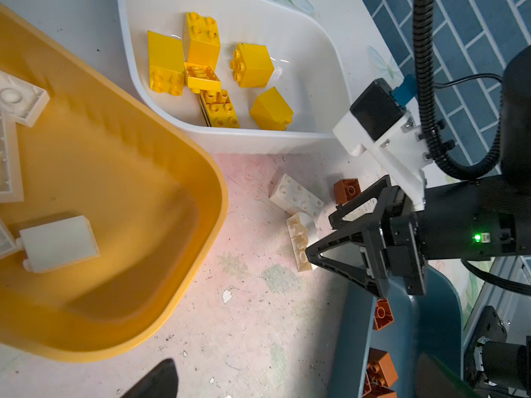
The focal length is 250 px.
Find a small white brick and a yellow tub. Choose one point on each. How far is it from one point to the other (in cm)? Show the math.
Small white brick: pixel (292, 197), depth ≈ 30.3 cm
Yellow tub: pixel (109, 165), depth ≈ 22.9 cm
Difference in the image plane ≈ 16.9 cm
Depth difference = 30.3 − 22.9 = 7.4 cm
Straight-line distance = √(difference in the image plane² + depth difference²) = √(16.9² + 7.4²) = 18.4 cm
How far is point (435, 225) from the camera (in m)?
0.180
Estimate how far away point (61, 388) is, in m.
0.186
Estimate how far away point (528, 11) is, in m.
0.415
